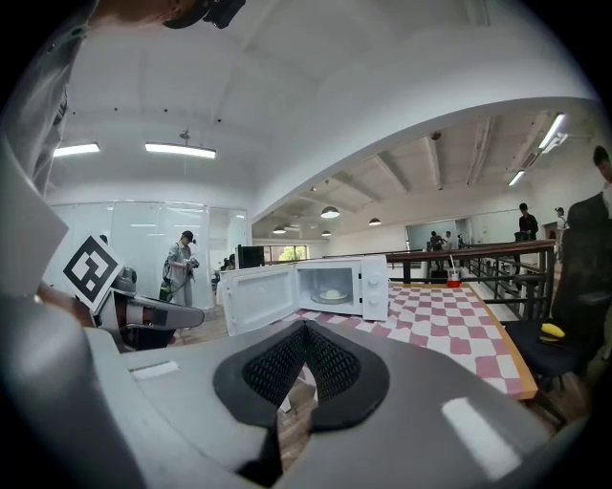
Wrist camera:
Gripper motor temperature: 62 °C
Let me check the distance from pixel x=229, y=212 to the dish seen at x=332, y=294.
3.44 metres.
I'd like the distance from the camera to the dish seen at x=332, y=294.
0.72 metres.
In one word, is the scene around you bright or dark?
Bright
Depth reading at pixel x=229, y=212?
3.27 metres.
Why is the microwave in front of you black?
It isn't black; it's white.
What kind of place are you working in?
You are in a large indoor room with white walls, a railing and a few people in the background.
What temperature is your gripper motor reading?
62 °C
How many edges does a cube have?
Twelve edges
How far is pixel x=262, y=156 to pixel x=252, y=270?
3.60 metres.
